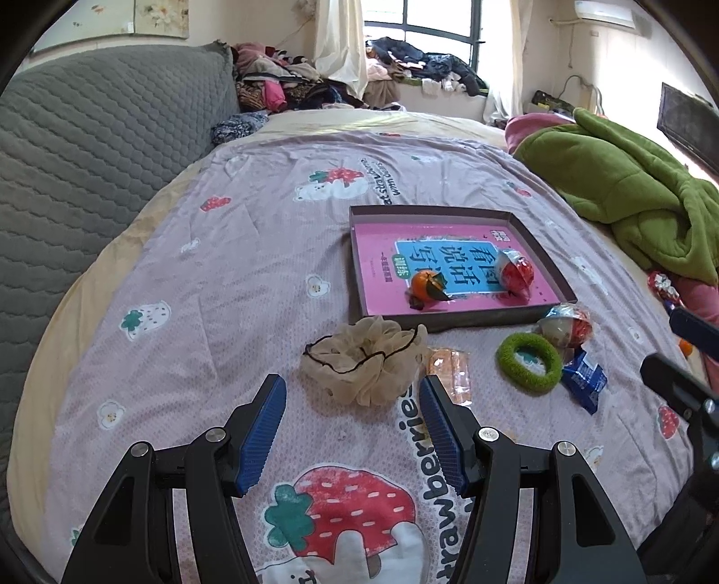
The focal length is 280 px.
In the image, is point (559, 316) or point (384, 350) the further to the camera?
point (559, 316)

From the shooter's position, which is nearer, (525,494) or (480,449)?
(480,449)

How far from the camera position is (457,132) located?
3.304 ft

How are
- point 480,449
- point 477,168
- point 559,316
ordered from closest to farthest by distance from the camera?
1. point 480,449
2. point 559,316
3. point 477,168

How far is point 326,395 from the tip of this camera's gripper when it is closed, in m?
0.121

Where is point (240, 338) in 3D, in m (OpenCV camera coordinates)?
(-0.122, 0.033, 0.277)

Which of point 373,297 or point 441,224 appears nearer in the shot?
point 373,297

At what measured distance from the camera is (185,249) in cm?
38.4

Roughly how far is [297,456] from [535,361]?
263 millimetres

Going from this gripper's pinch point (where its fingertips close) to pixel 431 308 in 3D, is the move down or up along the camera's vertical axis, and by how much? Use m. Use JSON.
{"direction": "up", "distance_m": 0.035}

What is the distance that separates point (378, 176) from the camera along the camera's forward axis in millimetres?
554

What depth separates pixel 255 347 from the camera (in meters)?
0.270

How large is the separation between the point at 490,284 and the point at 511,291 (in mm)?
31

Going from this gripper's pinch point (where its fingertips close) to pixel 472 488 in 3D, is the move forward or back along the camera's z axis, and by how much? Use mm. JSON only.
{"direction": "back", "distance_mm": 70}

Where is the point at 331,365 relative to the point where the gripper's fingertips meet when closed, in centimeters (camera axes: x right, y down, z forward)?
(-1.9, 1.3, 9.6)

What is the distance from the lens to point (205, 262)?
0.362m

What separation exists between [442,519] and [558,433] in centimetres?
14.1

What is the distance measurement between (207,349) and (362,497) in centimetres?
21.3

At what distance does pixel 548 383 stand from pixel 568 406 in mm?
45

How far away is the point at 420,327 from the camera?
9.24 inches

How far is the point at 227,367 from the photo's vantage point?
0.838ft

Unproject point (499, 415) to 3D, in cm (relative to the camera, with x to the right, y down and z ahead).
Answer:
(13.5, 10.1, 22.1)

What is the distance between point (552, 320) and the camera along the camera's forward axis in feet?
0.853

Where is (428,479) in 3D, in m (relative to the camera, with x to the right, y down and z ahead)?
(0.059, 0.138, 0.188)

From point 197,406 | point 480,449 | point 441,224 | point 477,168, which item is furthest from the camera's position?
point 477,168

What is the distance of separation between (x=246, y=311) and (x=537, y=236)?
0.518m

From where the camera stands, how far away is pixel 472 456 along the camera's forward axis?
0.226 ft
